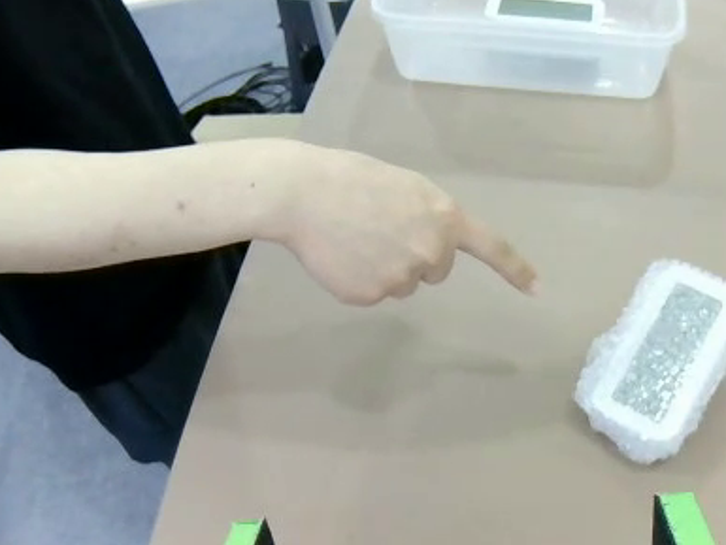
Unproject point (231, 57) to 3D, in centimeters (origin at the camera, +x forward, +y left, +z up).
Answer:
(242.0, 49.7, 78.9)

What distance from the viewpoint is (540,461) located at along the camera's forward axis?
487 mm

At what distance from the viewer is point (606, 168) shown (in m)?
0.64

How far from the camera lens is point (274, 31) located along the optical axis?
2462 millimetres

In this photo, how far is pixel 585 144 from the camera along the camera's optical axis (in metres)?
0.67

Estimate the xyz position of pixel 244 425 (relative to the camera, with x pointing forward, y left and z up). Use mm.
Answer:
(549, 99, -123)

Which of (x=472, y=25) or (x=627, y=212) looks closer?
(x=627, y=212)

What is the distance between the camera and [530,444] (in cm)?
49.6

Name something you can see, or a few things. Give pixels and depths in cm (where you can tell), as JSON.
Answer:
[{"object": "lumpy white bubble-wrapped clock", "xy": [662, 357], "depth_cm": 45.5}, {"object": "bare clock", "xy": [545, 8]}, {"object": "clear tub", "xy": [410, 29]}]

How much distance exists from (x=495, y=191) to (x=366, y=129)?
16.6 centimetres

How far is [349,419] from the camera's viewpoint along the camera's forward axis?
53.6 centimetres

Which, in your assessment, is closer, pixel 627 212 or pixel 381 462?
pixel 381 462

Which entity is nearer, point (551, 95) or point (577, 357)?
point (577, 357)

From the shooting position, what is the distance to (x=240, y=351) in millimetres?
591

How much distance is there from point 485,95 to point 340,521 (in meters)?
0.48

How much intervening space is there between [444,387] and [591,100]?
1.222ft

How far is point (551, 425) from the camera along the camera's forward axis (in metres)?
0.50
